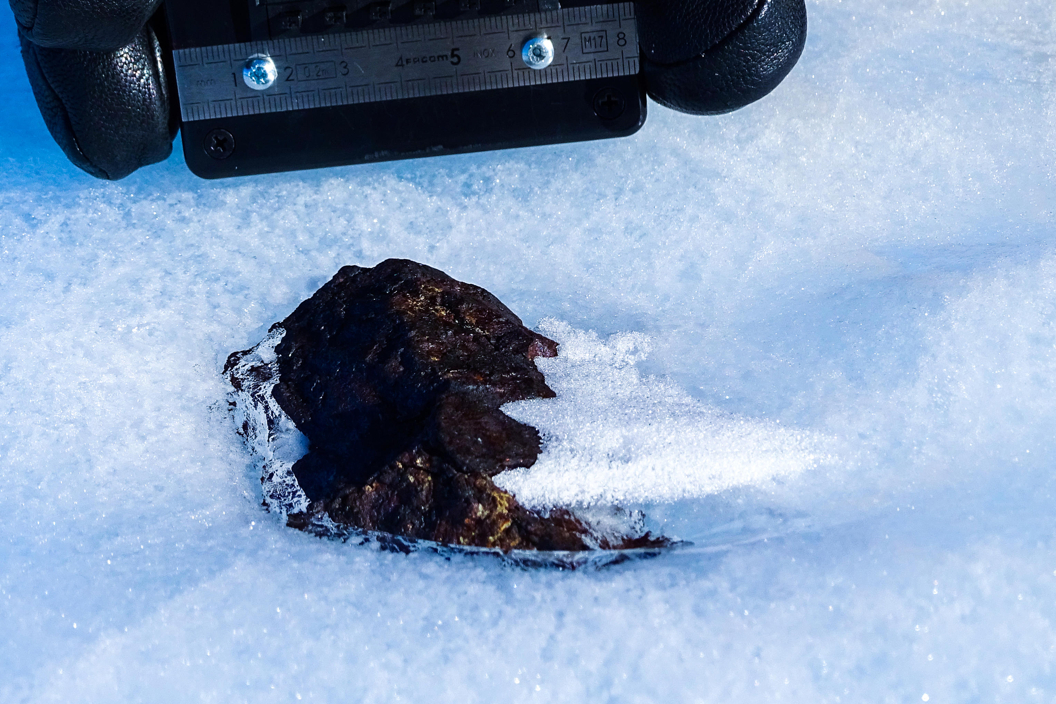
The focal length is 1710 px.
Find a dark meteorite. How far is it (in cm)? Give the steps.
Position in the image: (417, 412)
Edges: (314, 297), (549, 549)
Size in the image = √((549 − 314)² + (549 − 297)²) = 345 px
Actual size ≈ 5.8 cm
Distance from the camera = focal length × actual size / size in the image = 1710 × 5.8 / 345 = 28.7 cm
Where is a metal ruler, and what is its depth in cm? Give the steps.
Position in the image: (410, 60)
Edges: (179, 85), (637, 35)
Size in the image = √((637 − 179)² + (85 − 35)²) = 461 px
Actual size ≈ 8.6 cm
Distance from the camera = focal length × actual size / size in the image = 1710 × 8.6 / 461 = 31.9 cm
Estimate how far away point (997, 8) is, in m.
0.375
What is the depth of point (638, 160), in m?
0.347
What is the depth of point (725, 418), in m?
0.292
